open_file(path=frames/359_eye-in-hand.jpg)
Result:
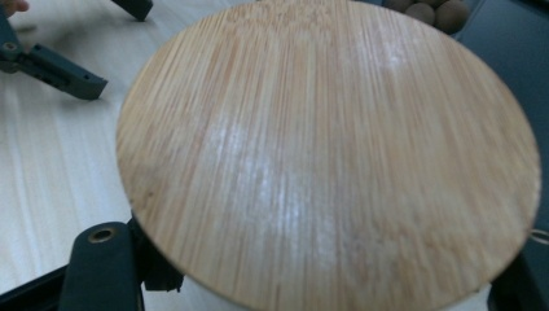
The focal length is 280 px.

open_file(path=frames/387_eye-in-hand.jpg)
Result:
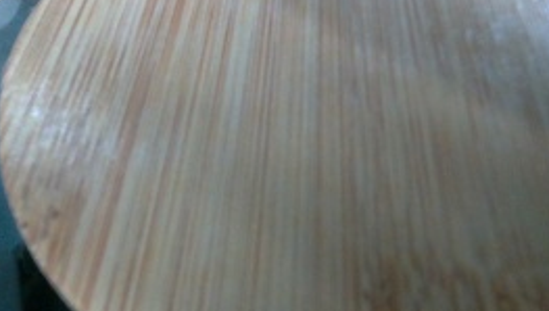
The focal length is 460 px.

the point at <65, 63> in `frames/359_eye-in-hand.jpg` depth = 16.9 cm.
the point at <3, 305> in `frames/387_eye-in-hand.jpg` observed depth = 5.9 cm.
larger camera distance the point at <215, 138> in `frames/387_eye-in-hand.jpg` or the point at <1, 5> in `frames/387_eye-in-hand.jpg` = The point at <1, 5> in `frames/387_eye-in-hand.jpg`.
